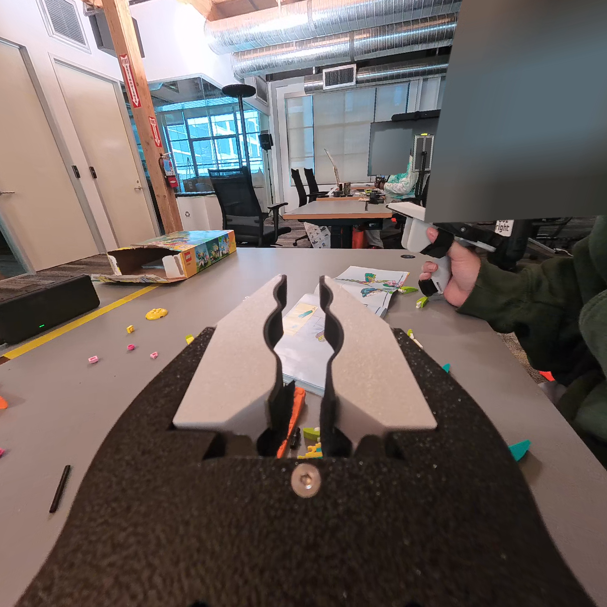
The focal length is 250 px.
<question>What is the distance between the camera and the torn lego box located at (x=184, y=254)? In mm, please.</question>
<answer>542 millimeters.</answer>
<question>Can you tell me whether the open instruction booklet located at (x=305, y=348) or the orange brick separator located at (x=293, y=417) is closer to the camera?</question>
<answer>The orange brick separator.</answer>
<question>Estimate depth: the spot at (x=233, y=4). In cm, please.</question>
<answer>403.2 centimeters.</answer>
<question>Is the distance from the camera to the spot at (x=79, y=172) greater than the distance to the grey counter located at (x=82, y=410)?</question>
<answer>Yes.</answer>
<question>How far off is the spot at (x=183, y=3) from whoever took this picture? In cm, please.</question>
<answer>353.2 centimeters.</answer>
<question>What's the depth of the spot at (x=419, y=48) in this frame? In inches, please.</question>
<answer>160.5 inches.</answer>
